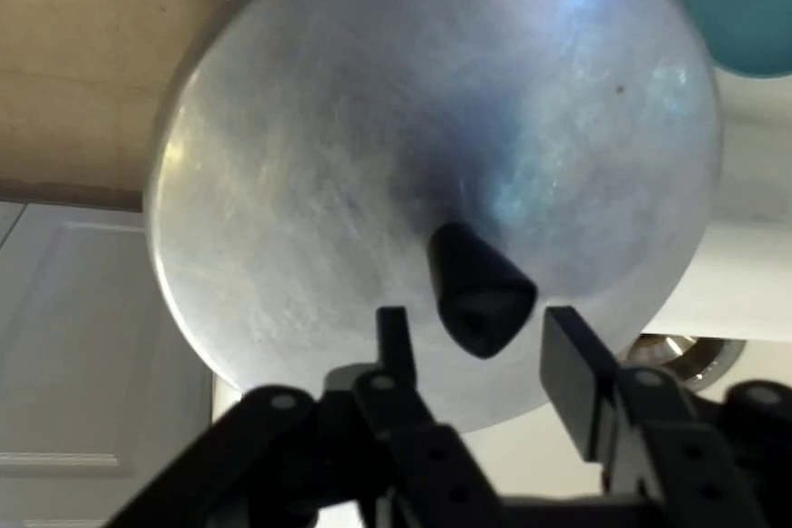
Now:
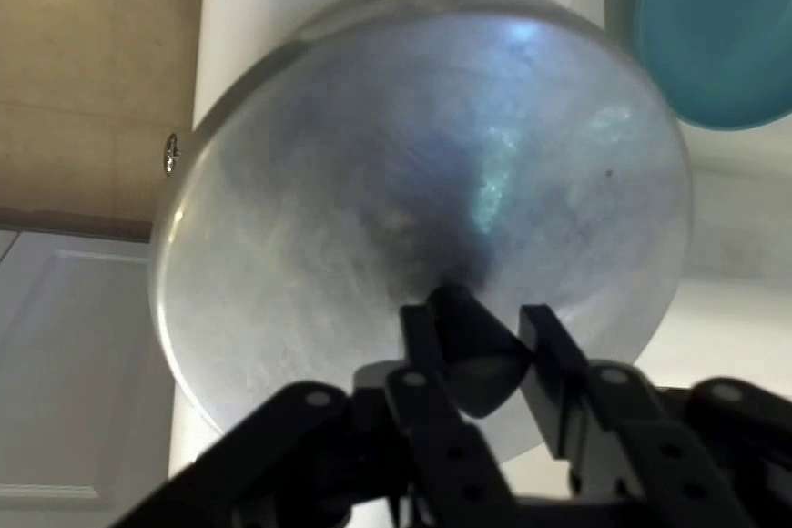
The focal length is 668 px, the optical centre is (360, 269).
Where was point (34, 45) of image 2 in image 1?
[34, 12]
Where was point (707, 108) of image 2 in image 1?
[743, 56]
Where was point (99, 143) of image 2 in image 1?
[103, 112]
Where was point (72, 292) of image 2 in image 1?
[82, 263]
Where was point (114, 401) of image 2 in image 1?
[129, 369]
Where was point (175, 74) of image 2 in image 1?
[178, 40]
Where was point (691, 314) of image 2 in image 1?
[737, 262]
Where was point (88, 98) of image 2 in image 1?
[91, 67]
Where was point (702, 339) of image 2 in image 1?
[747, 287]
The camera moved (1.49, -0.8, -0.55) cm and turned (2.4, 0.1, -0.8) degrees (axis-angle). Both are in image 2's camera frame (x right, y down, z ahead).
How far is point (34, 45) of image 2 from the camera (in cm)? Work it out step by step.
Same point in image 1: (34, 12)
Lens distortion: small
Corrected for the turn = (34, 12) rotated by (-2.4, -0.1, 0.8) degrees = (41, 39)
Shift in x = 41 - 34 = 7 px, too small to triangulate
Depth by eye ≈ 105.2 cm
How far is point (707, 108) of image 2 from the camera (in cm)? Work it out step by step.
Same point in image 1: (743, 56)
Lens distortion: small
Corrected for the turn = (743, 56) rotated by (-2.4, -0.1, 0.8) degrees = (740, 92)
Shift in x = 740 - 707 = 33 px
Pixels from centre = 740 - 360 = 380 px
Depth = (focal length × move right - pixels from centre × move ahead) / shift = (668 × 1.49 - 380 × (-0.55)) / 33 = (995.32 - (-209)) / 33 = 1204.32 / 33 = 36.5 cm
